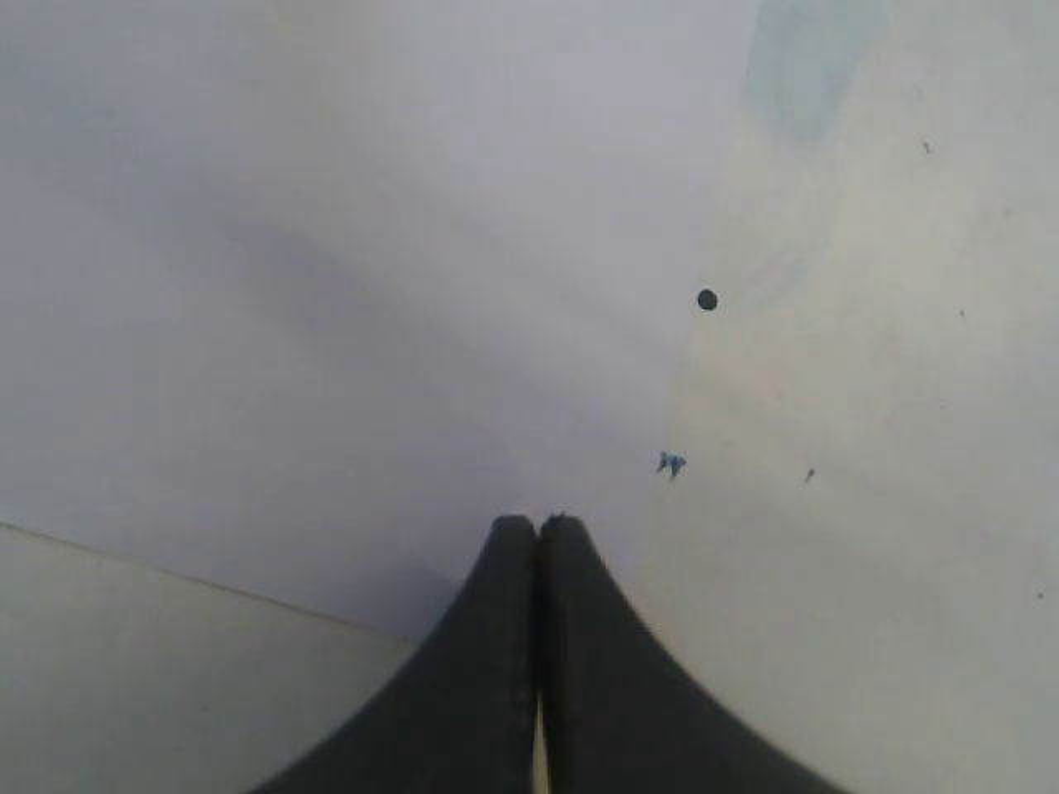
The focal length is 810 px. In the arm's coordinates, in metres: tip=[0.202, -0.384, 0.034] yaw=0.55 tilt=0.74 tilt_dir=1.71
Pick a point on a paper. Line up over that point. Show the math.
Paper: pixel (330, 248)
Where the gripper would land: (528, 578)
Gap right in the image ~ -0.032 m
Gap up in the image ~ 0.050 m
Image right, in the arm's axes = (cos(yaw), sin(yaw)) = (cos(0.55), sin(0.55)) = (0.853, 0.523)
Image up, in the arm's axes = (-sin(yaw), cos(yaw)) = (-0.523, 0.853)
Move = gap right * image right + gap up * image up = -0.032 * (0.853, 0.523) + 0.050 * (-0.523, 0.853) = (-0.053, 0.026) m
New position = tip + move = (0.202, -0.384) + (-0.053, 0.026) = (0.149, -0.358) m
Length of the move = sqrt((-0.053)**2 + 0.026**2) = 0.059 m
Lined up already (within 0.02 m)? 0.059 >= 0.02, so no
